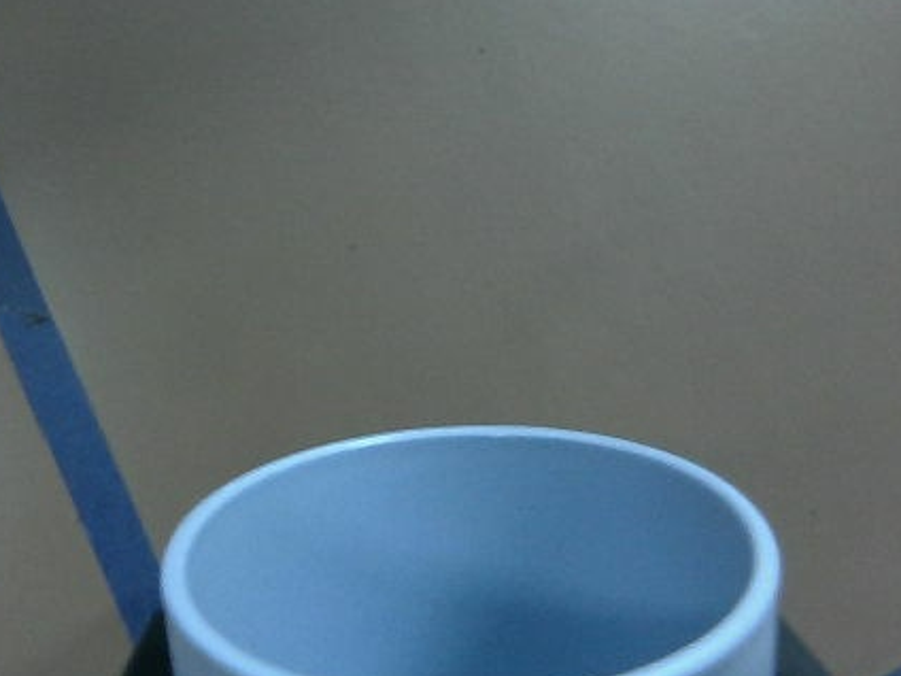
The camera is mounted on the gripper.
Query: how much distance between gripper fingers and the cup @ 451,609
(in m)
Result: 0.007
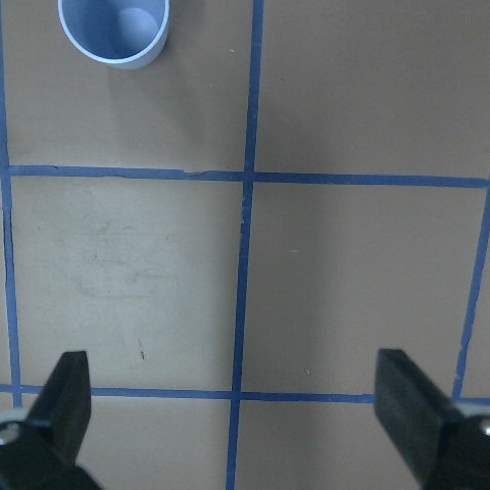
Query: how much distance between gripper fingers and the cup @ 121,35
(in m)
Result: 0.371
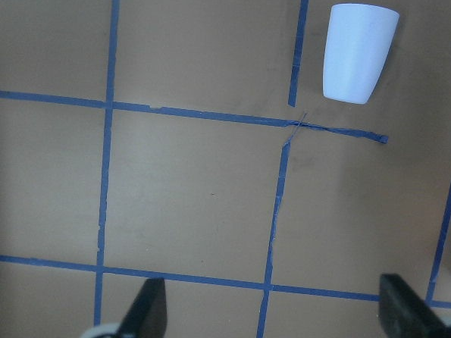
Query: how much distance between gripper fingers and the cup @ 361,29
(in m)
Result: 0.332
